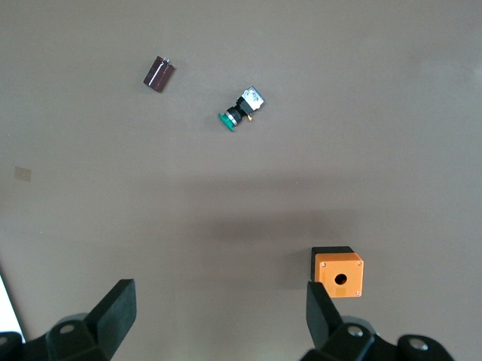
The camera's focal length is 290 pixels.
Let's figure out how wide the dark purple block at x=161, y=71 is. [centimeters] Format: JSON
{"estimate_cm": 3.2}
